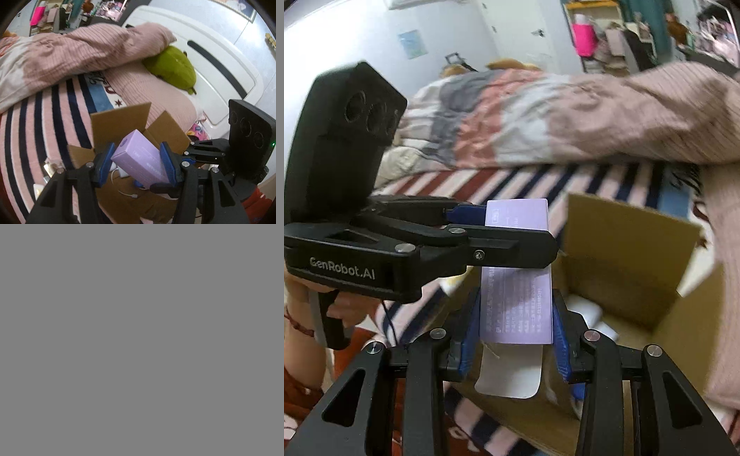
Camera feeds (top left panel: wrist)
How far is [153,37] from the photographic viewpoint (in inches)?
14.70

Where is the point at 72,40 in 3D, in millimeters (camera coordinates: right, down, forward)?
(-244, -284, 259)

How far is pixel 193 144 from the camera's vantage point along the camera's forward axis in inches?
5.69

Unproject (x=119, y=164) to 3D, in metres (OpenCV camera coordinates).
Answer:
(-0.016, 0.042, 0.086)

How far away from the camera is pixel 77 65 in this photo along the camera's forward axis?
0.287m

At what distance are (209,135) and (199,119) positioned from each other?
0.466 feet

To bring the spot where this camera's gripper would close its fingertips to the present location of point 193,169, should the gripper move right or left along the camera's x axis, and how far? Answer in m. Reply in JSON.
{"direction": "right", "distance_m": 0.042}

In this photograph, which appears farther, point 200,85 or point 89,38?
point 200,85

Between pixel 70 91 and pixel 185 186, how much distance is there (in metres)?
0.440

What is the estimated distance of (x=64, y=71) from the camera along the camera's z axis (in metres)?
0.263

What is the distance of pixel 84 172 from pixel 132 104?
0.358 m

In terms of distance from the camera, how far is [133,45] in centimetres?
38.0

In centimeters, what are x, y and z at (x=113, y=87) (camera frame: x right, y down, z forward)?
(-10.4, -12.9, 44.8)

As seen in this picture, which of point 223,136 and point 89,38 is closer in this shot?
point 89,38

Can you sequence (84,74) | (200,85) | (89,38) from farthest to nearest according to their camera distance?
(200,85)
(84,74)
(89,38)

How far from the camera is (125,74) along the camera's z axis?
0.455 m

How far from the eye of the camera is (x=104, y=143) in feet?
0.608

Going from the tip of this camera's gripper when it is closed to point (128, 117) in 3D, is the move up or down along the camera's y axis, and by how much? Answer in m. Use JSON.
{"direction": "up", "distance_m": 0.033}

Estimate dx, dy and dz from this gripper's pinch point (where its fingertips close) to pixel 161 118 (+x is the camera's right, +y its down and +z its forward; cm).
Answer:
(5.1, -3.1, 9.3)

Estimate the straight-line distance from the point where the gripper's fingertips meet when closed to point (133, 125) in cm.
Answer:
8.8

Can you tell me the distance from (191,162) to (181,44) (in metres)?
0.779

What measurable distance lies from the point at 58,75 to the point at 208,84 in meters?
0.751

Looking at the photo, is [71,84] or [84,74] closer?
[71,84]

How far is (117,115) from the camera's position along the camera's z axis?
0.556 feet

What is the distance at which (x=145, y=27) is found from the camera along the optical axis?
0.360 m

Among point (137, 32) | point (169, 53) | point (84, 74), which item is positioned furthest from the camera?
point (169, 53)

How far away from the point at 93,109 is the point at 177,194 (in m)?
0.348
